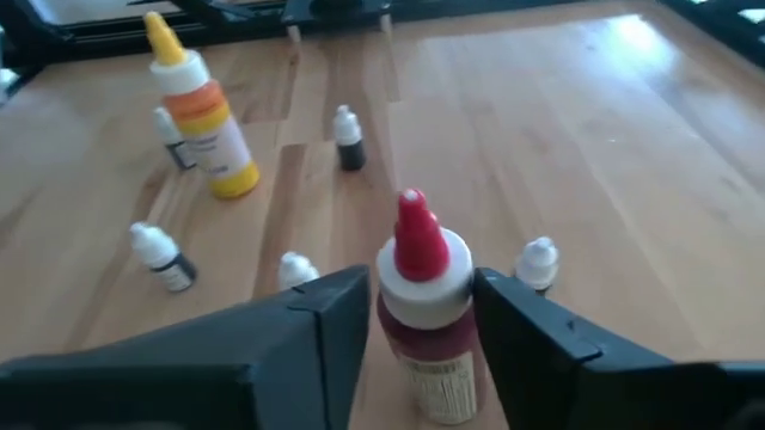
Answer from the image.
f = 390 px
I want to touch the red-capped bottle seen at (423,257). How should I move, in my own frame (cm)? To get to the red-capped bottle seen at (423,257): 0.2 cm left, 1.2 cm up and 0.8 cm back.
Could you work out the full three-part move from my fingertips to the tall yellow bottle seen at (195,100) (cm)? 12.5 cm left, 4.0 cm up and 13.9 cm forward.
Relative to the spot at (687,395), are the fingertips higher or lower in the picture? In the picture, the fingertips appear higher than the spot at (687,395).
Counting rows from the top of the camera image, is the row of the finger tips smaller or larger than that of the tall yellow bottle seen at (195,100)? The row number is larger for the finger tips.
